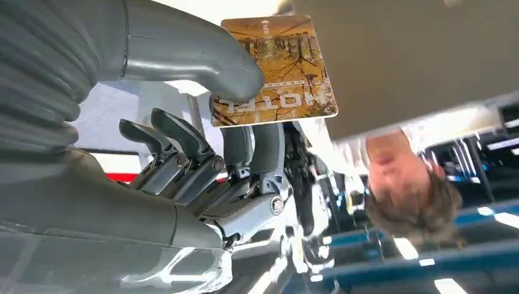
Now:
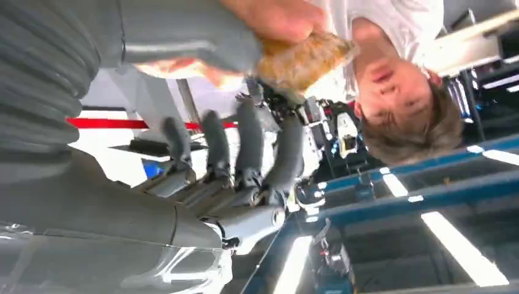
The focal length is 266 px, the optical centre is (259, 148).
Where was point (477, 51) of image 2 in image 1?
[480, 120]
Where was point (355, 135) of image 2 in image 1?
[362, 191]
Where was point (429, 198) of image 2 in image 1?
[442, 262]
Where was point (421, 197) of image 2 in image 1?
[432, 261]
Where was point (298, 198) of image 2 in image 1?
[307, 256]
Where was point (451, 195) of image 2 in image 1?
[465, 260]
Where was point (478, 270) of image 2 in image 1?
out of view
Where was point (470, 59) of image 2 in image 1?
[473, 126]
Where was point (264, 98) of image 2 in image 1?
hidden
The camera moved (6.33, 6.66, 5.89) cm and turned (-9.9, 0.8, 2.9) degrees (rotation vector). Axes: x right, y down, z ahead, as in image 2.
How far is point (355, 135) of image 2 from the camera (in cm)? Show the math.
Same point in image 1: (362, 191)
Lens distortion: small
With the camera's turn undone = (362, 191) rotated by (9.9, -0.8, -2.9) degrees = (357, 140)
Parallax in y = 140 − 135 = 5 px, too small to triangulate
Depth ≈ 419.8 cm
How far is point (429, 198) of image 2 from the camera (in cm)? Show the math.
Same point in image 1: (442, 262)
Lens distortion: small
With the camera's turn undone = (442, 262) rotated by (9.9, -0.8, -2.9) degrees = (431, 202)
Parallax in y = 202 − 198 = 4 px, too small to triangulate
Depth ≈ 329.0 cm
